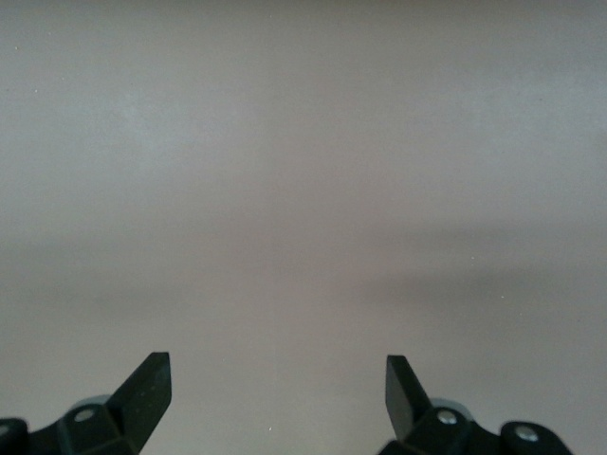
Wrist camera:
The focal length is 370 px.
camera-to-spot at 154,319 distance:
57.5cm
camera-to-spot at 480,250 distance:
54.6cm
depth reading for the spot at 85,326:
57.8cm
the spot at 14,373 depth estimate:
59.4cm
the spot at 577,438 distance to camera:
59.5cm
